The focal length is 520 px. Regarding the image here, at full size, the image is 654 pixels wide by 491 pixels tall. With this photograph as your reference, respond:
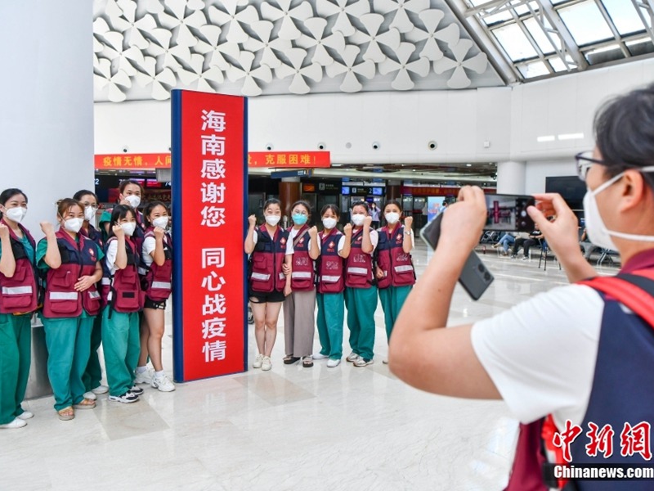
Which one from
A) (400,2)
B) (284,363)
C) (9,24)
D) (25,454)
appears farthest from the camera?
(400,2)

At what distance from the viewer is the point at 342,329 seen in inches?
190

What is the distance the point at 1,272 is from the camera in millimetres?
3221

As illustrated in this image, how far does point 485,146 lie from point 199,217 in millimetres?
12649

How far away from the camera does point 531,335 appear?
672 millimetres

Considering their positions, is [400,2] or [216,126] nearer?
[216,126]

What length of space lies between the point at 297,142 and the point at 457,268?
53.5 ft

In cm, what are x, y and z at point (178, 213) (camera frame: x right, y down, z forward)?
(-114, -24, 401)

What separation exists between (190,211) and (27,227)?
114 cm

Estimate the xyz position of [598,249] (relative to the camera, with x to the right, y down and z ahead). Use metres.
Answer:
(7.11, 0.10, 13.74)

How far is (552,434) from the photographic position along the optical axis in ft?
2.53

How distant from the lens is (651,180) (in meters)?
0.73

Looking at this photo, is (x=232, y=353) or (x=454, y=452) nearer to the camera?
(x=454, y=452)

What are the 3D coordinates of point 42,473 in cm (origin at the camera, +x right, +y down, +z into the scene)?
(-148, 118, 270)

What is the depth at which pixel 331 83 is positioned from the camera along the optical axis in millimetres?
16221

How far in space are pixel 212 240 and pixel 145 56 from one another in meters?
14.3

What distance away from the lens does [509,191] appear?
14.6m

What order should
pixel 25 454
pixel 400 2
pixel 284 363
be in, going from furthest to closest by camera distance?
pixel 400 2 → pixel 284 363 → pixel 25 454

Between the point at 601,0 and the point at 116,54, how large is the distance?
13.5 m

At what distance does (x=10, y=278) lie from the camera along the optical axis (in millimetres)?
3241

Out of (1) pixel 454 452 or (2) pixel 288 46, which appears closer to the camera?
(1) pixel 454 452

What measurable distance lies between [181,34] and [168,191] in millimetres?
8167

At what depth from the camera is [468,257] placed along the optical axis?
0.91m
